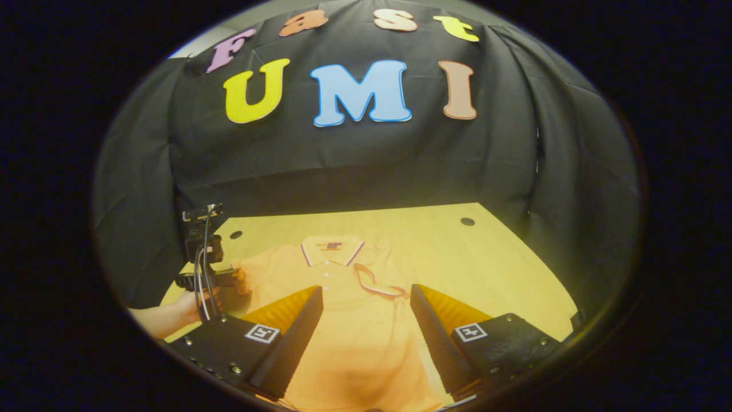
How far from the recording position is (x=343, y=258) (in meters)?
0.444

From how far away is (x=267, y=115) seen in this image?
0.517m

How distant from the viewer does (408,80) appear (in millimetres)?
474

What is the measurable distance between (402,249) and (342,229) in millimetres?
205

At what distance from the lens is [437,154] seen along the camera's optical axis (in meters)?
0.606

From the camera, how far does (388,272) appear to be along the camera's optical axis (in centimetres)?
38.9

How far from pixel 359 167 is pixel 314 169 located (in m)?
0.164

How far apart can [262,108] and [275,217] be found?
489 mm

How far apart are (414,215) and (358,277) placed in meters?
0.351

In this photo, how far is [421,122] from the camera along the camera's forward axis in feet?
1.812

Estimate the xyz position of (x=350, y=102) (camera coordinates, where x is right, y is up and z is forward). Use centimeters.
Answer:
(-5.4, 42.1, 51.9)

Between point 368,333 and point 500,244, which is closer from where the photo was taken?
point 368,333

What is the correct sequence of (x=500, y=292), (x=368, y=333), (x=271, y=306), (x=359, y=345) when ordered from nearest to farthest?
(x=271, y=306) < (x=359, y=345) < (x=368, y=333) < (x=500, y=292)

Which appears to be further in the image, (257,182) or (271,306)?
(257,182)

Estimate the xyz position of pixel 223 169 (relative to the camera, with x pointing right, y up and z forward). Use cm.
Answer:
(-62.1, 20.3, 59.1)

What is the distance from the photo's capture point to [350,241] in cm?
50.8

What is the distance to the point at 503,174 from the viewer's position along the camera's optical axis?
58.3cm
